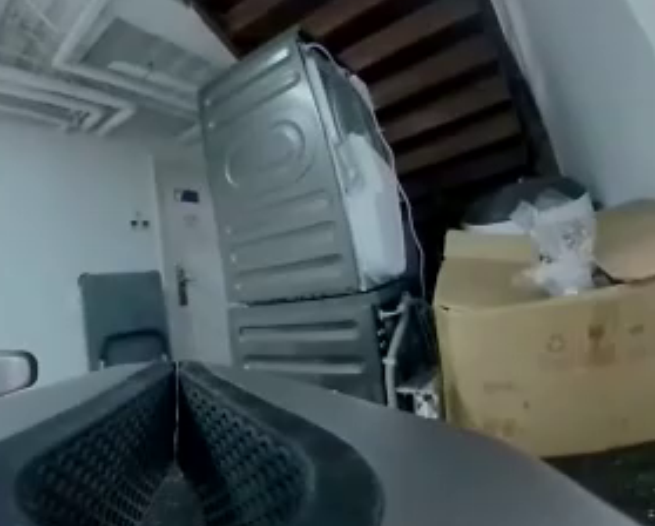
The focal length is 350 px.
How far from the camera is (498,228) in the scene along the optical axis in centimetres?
128.4

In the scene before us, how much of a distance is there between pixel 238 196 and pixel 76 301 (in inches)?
60.81

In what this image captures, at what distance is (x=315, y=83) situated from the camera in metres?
1.014

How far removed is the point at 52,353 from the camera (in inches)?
67.32

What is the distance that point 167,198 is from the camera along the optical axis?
2.667 meters

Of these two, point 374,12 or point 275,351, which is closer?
point 275,351

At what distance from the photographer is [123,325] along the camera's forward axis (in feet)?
6.568

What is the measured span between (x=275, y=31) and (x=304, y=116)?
3.460 feet

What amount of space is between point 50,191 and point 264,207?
1721 millimetres

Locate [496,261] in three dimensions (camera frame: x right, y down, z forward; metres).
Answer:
(0.450, 0.008, 0.990)

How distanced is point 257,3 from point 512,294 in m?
1.716

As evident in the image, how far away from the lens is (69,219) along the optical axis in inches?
74.22

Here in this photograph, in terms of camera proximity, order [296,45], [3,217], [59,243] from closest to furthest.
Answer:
[296,45] < [3,217] < [59,243]

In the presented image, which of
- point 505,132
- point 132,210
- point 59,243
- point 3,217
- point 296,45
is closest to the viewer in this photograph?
point 296,45

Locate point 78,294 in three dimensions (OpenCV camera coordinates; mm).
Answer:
(-1531, 274, 1901)

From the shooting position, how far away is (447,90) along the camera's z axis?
2003mm

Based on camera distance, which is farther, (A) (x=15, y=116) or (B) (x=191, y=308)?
(B) (x=191, y=308)

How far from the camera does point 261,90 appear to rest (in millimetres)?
1064

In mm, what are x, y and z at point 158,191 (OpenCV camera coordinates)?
(-1340, -553, 2593)

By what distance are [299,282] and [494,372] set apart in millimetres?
598

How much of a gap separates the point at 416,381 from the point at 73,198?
2307 mm

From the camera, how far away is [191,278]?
2783 mm

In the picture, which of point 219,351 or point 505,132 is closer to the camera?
point 505,132
